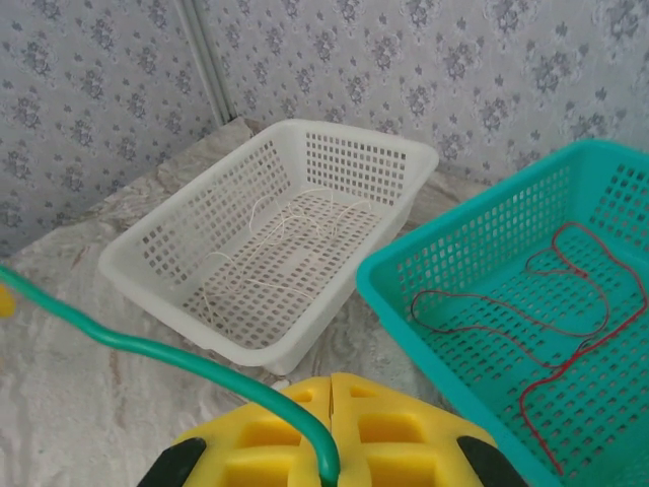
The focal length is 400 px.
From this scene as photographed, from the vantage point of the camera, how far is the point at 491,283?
45.1cm

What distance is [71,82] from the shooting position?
0.668 m

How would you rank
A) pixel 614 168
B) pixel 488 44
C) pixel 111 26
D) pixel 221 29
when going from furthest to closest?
pixel 221 29 → pixel 111 26 → pixel 488 44 → pixel 614 168

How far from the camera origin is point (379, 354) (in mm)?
413

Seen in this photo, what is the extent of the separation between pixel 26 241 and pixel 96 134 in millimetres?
229

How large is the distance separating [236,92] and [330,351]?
664mm

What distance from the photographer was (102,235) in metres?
0.632

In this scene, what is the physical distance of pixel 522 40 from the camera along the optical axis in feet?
1.519

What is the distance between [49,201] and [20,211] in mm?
46

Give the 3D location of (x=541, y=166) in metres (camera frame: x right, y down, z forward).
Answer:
(0.235, -0.084, 0.429)

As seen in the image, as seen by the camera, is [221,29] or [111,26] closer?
[111,26]

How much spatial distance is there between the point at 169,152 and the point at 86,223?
0.859 ft

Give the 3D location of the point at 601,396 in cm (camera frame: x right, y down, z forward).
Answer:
(24.7, 13.6, 35.0)

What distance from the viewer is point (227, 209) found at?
1.779 feet

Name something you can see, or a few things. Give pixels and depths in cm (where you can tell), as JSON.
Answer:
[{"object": "pale cable", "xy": [279, 238]}, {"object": "green cable", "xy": [153, 350]}, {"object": "red cable", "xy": [577, 271]}, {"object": "teal basket", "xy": [456, 259], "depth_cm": 41.6}]

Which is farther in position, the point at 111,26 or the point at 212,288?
the point at 111,26

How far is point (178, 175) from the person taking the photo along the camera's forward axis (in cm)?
73.5

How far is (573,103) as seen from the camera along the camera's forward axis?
1.547 feet
